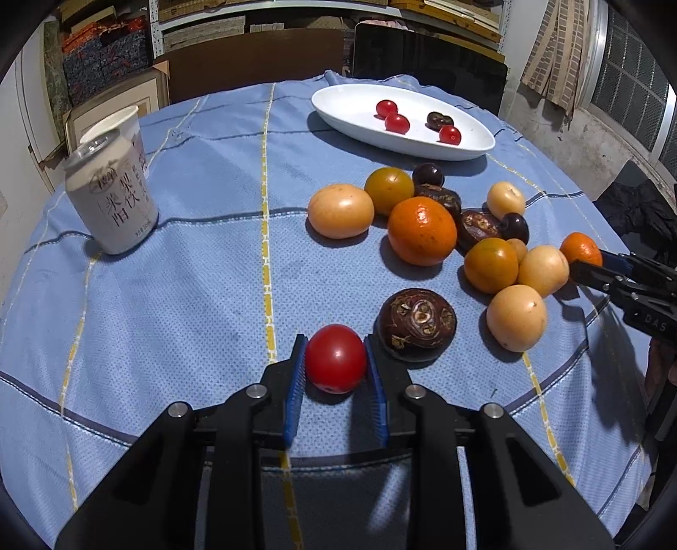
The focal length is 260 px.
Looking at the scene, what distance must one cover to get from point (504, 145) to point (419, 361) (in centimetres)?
38.4

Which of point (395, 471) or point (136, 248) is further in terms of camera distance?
point (136, 248)

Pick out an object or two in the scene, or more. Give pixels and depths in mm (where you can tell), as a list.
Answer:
- drink can [112,195]
- white oval plate [351,108]: 330 mm
- paper cup [121,123]
- red cherry tomato [335,358]: 101 mm
- dark brown fruit [417,324]: 123 mm

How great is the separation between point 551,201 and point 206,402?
16.98 inches

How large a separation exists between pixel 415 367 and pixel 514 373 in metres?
0.071

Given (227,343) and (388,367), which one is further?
(227,343)

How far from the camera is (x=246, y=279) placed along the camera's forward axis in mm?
158

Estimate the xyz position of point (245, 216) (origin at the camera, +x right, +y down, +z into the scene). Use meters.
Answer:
(-0.069, -0.048, 0.188)

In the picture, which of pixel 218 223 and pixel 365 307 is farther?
pixel 218 223

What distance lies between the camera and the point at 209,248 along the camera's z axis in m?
0.170

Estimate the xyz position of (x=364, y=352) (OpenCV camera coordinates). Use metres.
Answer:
(0.013, 0.032, 0.108)

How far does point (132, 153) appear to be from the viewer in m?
0.131

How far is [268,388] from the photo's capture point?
77 millimetres

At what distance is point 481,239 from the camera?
0.552 ft

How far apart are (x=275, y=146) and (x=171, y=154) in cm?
14.0

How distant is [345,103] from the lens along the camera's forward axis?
331 millimetres

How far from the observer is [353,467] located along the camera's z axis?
0.099 m

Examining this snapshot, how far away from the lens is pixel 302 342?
112 mm
